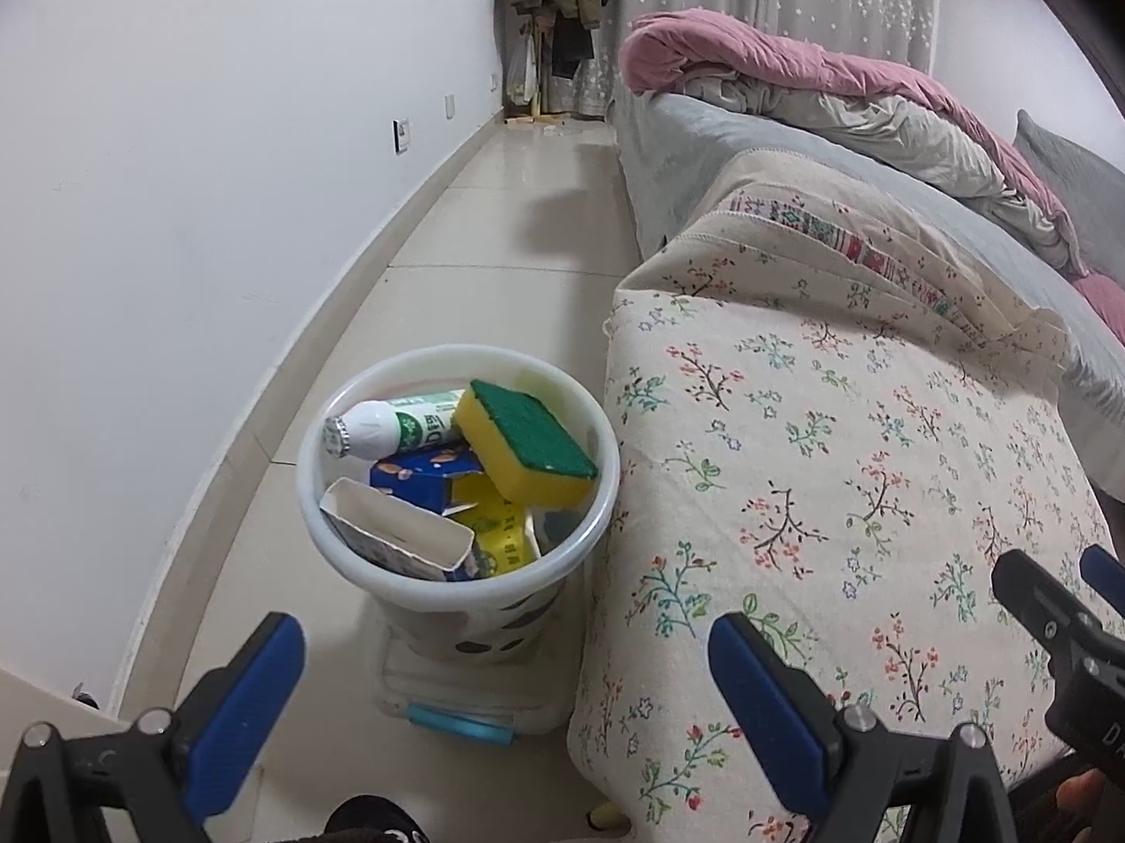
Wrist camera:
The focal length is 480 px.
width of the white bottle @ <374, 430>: 0.033 meters
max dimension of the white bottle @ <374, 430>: 0.083 meters
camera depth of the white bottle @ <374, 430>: 0.274 meters
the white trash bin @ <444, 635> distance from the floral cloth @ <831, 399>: 0.312 meters
